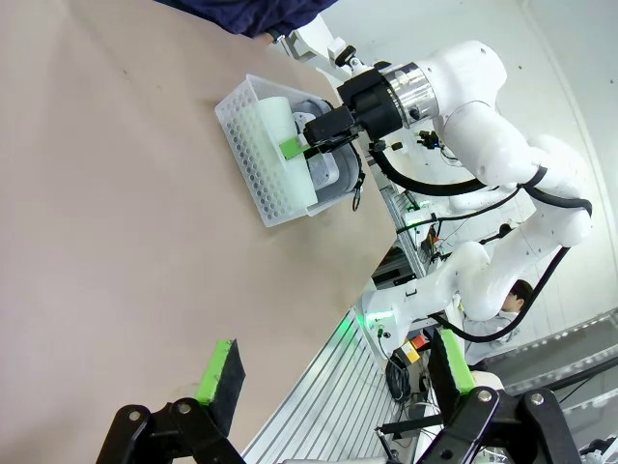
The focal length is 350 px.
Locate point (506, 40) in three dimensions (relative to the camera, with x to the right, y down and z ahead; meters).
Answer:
(1.959, -1.957, 2.698)

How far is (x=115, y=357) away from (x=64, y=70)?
0.925 ft

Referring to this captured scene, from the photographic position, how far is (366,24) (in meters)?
3.174

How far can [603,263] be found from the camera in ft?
9.199

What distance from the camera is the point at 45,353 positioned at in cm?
18.9

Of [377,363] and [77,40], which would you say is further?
[377,363]

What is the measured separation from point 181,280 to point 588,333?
13.853ft

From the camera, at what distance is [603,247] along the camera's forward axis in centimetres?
276.6

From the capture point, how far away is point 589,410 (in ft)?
6.757

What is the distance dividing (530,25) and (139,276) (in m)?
3.888

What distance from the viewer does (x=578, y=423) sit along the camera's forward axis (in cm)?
205.8

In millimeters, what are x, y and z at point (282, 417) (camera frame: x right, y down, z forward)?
(-49, 327, 581)

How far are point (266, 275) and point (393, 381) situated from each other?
0.773m

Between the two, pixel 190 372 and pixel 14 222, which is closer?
pixel 14 222

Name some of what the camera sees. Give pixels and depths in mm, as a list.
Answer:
- basket [259, 167]: 468 mm

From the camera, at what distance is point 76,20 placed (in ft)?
0.937

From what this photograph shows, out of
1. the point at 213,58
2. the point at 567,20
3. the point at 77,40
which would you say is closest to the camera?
the point at 77,40

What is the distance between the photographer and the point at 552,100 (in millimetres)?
2681
